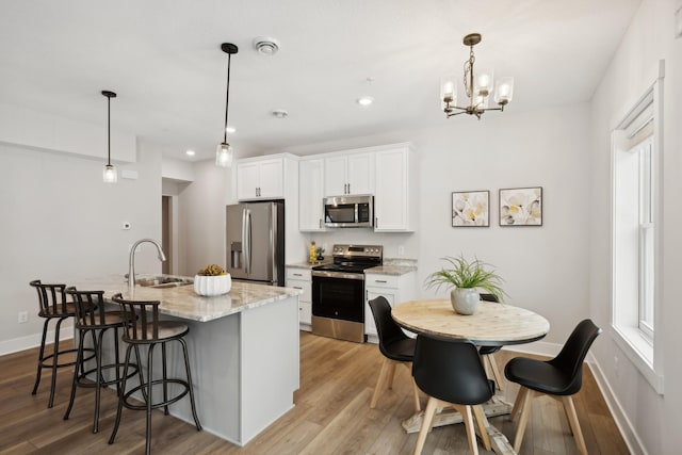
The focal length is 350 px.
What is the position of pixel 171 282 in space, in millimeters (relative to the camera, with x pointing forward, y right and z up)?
(3070, -1493, -487)

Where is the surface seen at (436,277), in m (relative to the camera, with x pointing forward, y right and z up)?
(4.30, 1.17, -0.62)

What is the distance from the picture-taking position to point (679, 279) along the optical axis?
1534 mm

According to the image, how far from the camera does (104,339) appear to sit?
3.05 m

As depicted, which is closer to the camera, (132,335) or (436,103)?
(132,335)

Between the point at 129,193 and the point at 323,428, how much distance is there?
4154 millimetres

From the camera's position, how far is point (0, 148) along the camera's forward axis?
3711 millimetres

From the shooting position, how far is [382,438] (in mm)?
2246

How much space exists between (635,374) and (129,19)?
3737 mm

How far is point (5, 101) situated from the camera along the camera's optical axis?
3518 millimetres

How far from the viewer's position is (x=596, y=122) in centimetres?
325

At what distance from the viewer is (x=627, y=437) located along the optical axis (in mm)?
2174

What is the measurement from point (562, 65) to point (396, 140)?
6.87 ft

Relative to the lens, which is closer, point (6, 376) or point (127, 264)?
point (6, 376)

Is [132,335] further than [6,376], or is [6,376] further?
[6,376]

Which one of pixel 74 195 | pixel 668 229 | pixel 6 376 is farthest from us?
pixel 74 195

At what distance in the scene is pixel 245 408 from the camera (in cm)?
219

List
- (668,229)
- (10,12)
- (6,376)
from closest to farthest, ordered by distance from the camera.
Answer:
(668,229) < (10,12) < (6,376)

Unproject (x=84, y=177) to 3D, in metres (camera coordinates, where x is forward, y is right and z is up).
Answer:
(4.38, -3.21, 0.63)

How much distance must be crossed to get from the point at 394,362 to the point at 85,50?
3.18 meters

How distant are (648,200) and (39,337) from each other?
19.8ft

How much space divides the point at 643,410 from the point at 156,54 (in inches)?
151

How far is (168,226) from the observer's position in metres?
6.84
